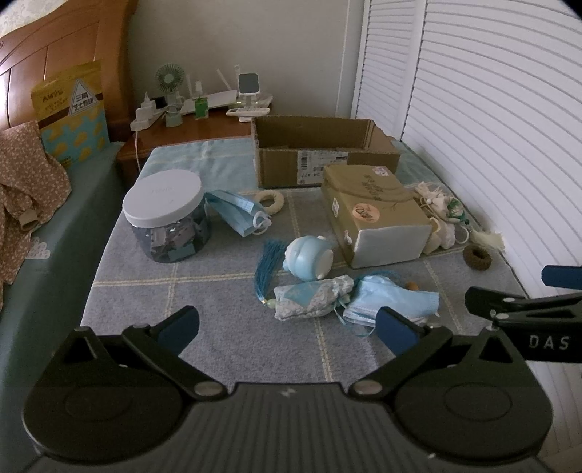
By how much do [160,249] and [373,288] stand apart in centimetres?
23.0

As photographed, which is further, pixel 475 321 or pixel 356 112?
pixel 356 112

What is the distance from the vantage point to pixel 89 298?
249 millimetres

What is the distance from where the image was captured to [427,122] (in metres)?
0.497

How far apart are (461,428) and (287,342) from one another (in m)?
0.208

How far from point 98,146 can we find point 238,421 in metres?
0.939

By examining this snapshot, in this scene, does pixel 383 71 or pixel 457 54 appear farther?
pixel 383 71

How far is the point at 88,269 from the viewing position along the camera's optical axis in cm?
52.9

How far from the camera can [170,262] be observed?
0.970ft

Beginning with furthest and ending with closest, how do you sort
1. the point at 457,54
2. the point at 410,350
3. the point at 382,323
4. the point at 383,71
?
the point at 383,71 > the point at 457,54 > the point at 382,323 > the point at 410,350

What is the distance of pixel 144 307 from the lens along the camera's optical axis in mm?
251

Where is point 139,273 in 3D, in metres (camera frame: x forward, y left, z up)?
(0.282, 0.176, -0.035)

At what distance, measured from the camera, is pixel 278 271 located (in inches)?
11.58

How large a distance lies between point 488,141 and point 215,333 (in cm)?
48.3

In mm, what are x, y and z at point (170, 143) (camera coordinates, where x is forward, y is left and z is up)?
(653, 326, 274)

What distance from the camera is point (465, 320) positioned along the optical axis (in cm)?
24.7

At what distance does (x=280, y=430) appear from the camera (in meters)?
0.045

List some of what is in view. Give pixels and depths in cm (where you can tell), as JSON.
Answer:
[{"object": "blue tassel", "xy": [267, 269], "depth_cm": 29.2}, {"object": "cream ring", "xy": [270, 200]}, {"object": "small patterned pouch", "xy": [309, 297], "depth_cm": 24.0}, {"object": "crumpled blue face mask", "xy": [397, 300], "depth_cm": 23.0}, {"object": "white-lidded jar", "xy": [166, 215], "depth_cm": 25.3}]
